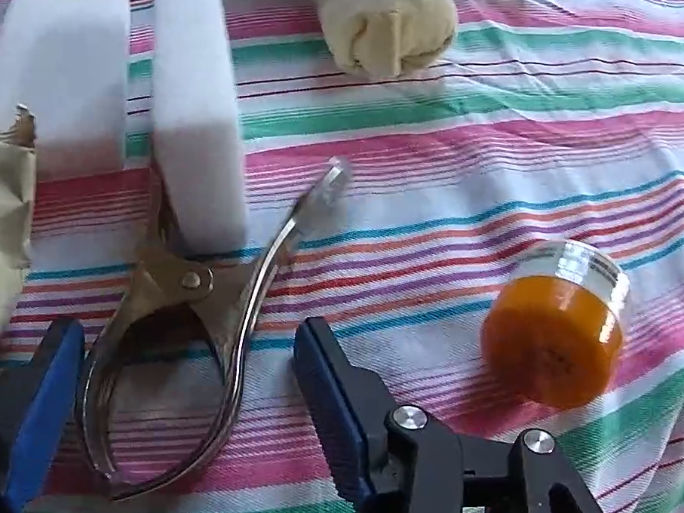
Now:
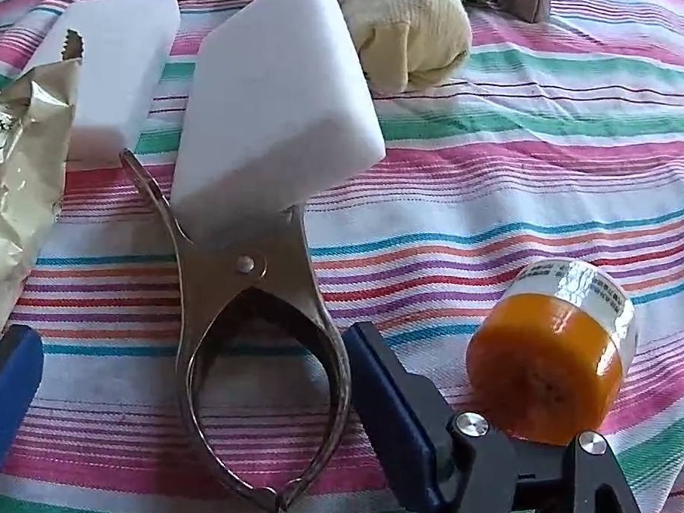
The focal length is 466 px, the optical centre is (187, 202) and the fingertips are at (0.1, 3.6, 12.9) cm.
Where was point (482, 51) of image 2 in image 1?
[463, 31]
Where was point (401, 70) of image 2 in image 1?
[393, 57]
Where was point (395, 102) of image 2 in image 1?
[388, 86]
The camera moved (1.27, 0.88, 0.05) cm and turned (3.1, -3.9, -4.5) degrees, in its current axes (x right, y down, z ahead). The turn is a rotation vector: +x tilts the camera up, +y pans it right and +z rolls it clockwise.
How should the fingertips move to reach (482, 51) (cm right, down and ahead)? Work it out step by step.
In image 1: (463, 31)
Lens distortion: large, but it mostly cancels out here
Corrected for the turn = (463, 31) rotated by (-3.1, 3.9, 4.5) degrees = (515, 76)
Parallax in x = 515 − 482 = 33 px
Pixels from centre = 515 − 187 = 328 px
Depth = (focal length × move right − pixels from centre × move ahead) / parallax = (466 × 1.27 − 328 × 0.05) / 33 = (591.82 − 16.4) / 33 = 575.42 / 33 = 17.4 cm
Right of the camera ≈ 13.5 cm
Down from the camera ≈ -7.0 cm
Offset = (right, down, depth) − fingertips = (13.5, -7.0, 17.4) − (0.1, 3.6, 12.9) = (13.4, -10.6, 4.5) cm
Is that point where the fingertips would close? no
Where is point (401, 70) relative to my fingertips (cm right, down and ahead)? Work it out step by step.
In image 1: (393, 57)
Lens distortion: large, but it mostly cancels out here
Corrected for the turn = (393, 57) rotated by (-3.1, 3.9, 4.5) degrees = (439, 98)
Parallax in x = 439 − 401 = 38 px
Pixels from centre = 439 − 187 = 252 px
Depth = (focal length × move right − pixels from centre × move ahead) / parallax = (466 × 1.27 − 252 × 0.05) / 38 = (591.82 − 12.6) / 38 = 579.22 / 38 = 15.2 cm
Right of the camera ≈ 7.8 cm
Down from the camera ≈ -4.8 cm
Offset = (right, down, depth) − fingertips = (7.8, -4.8, 15.2) − (0.1, 3.6, 12.9) = (7.7, -8.4, 2.3) cm
Is that point where the fingertips would close? no
